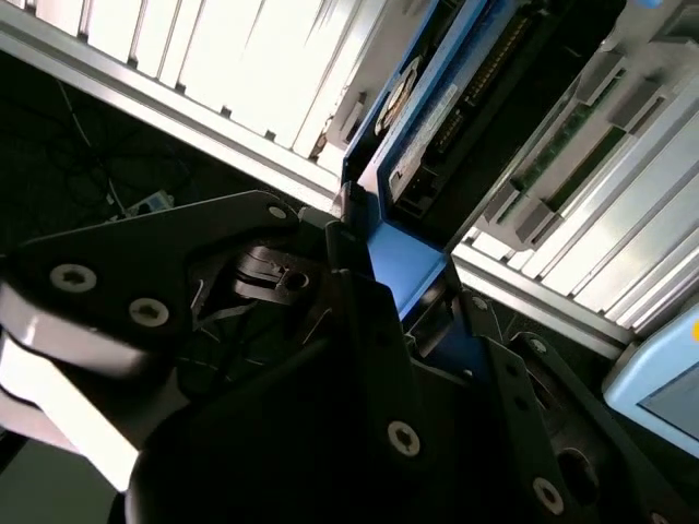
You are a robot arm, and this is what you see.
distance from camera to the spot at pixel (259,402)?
2.7 inches

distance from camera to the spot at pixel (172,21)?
12.6 inches

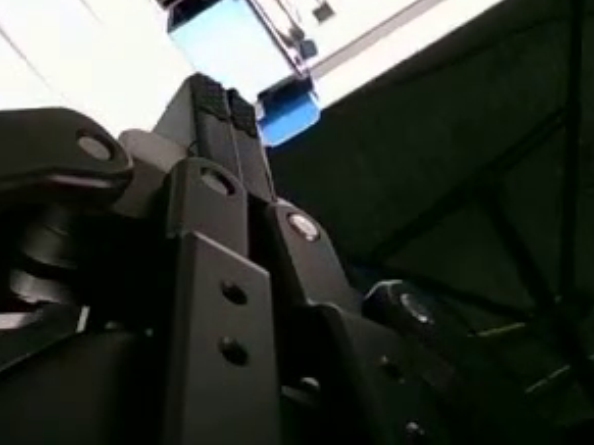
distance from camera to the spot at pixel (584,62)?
51.2 inches

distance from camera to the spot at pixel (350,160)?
53.2 inches

